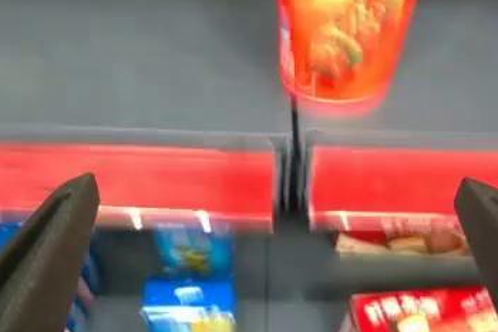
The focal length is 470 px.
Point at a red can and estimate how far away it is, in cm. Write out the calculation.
Pixel: (347, 20)
Opposite edges: (281, 32), (406, 32)
Apparent size = 406 - 281 = 125 px
Real size ≈ 6.2 cm
Distance from the camera = focal length * real size / apparent size = 470 * 6.2 / 125 = 23.3 cm
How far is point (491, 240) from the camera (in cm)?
10.6
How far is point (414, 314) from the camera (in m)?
0.49
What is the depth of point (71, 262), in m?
0.10
